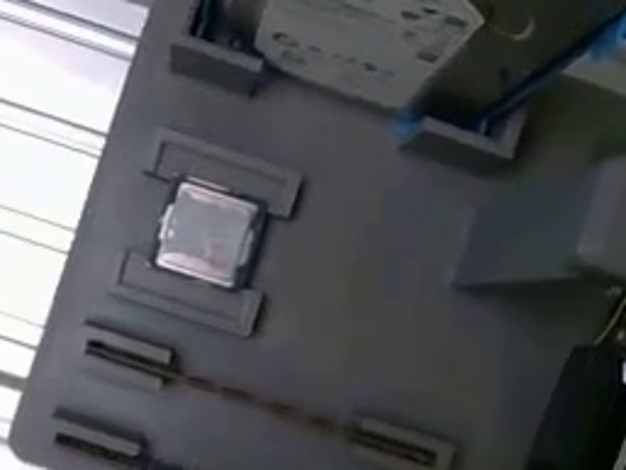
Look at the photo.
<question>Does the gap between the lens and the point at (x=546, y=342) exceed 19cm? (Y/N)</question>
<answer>Y</answer>
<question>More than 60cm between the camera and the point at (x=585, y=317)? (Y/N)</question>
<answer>N</answer>
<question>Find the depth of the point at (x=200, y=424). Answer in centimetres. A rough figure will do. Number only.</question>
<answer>36</answer>
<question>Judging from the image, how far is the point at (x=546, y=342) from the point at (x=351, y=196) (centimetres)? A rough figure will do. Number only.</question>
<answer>9</answer>
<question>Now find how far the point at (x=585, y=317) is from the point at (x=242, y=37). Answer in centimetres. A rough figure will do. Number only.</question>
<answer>17</answer>
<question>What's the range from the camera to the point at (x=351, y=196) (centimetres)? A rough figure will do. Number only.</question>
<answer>38</answer>
